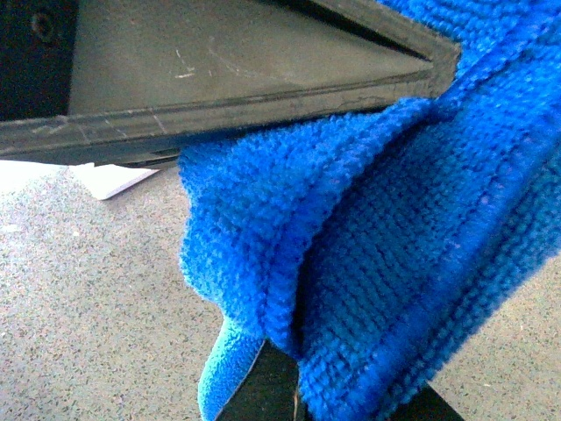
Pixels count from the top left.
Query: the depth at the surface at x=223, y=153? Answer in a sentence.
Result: The distance between the camera and the surface at x=223, y=153 comes out to 0.070 m.
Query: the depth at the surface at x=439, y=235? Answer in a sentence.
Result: The distance between the camera and the surface at x=439, y=235 comes out to 0.060 m.
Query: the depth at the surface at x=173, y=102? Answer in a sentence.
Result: The distance between the camera and the surface at x=173, y=102 comes out to 0.066 m.
